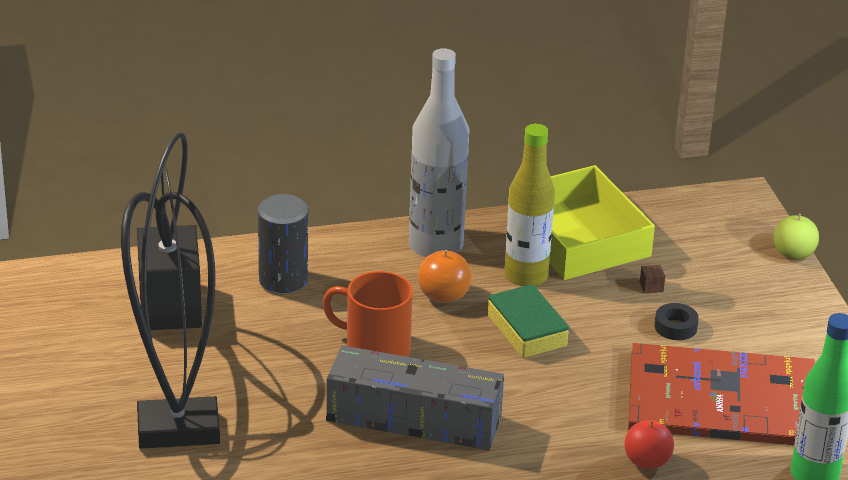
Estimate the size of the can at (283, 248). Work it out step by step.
Real size: about 13.3 cm
Opposite edges: (283, 194), (283, 293)
Size in pixels = 293 - 194 = 99 px
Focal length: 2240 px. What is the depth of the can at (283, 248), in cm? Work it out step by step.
Distance from the camera = focal length * real size / size in pixels = 2240 * 13.3 / 99 = 300.9 cm
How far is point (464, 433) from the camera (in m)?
2.73
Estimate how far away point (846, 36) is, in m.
5.48
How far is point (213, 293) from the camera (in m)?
2.72
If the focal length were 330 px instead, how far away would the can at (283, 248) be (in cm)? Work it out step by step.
Distance from the camera = focal length * real size / size in pixels = 330 * 13.3 / 99 = 44.3 cm
